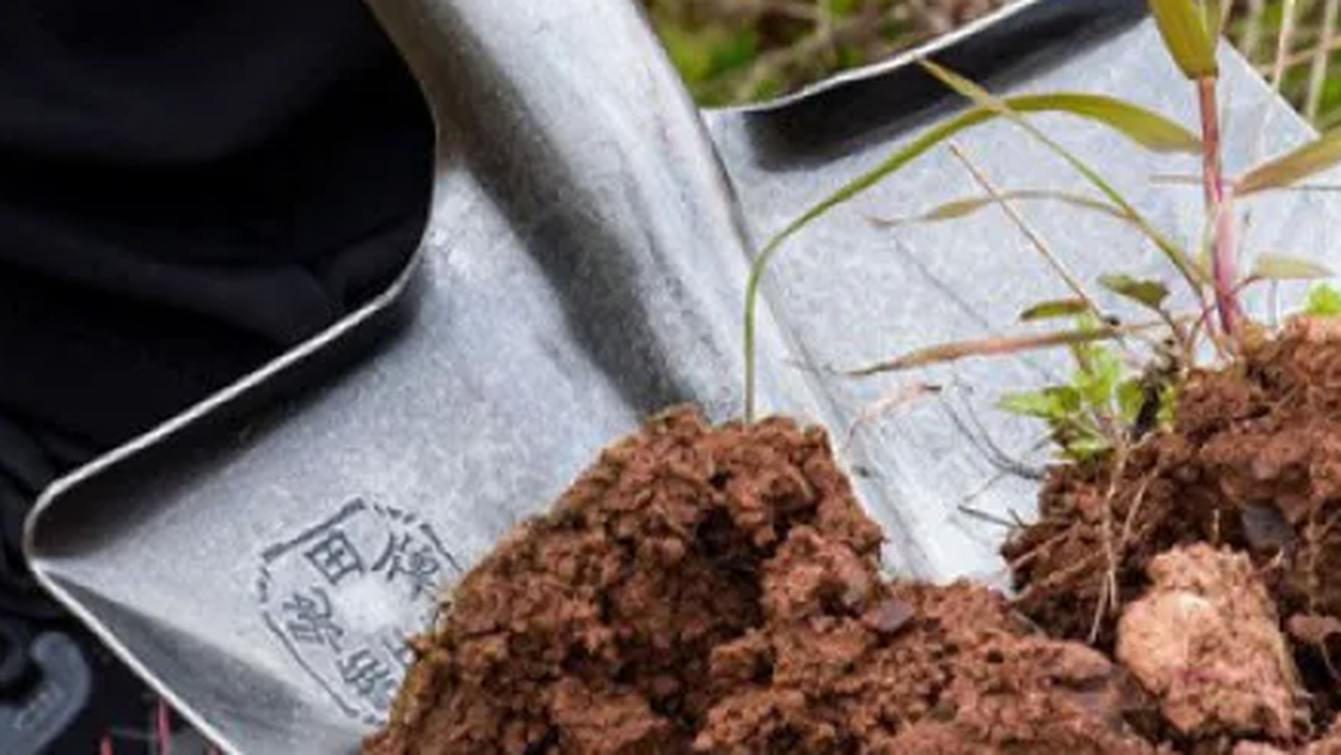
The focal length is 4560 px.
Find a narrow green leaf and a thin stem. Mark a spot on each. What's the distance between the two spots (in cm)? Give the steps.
Narrow green leaf: pixel (937, 139), depth ~ 79.7 cm
Thin stem: pixel (1219, 216), depth ~ 81.6 cm
Difference across the image ~ 5.2 cm
Depth difference = 81.6 - 79.7 = 1.9 cm
Straight-line distance = sqrt(difference across the image**2 + depth difference**2) = sqrt(5.2**2 + 1.9**2) = 5.5 cm
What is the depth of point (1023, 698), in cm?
75.9
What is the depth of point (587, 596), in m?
0.80
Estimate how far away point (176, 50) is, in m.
0.94
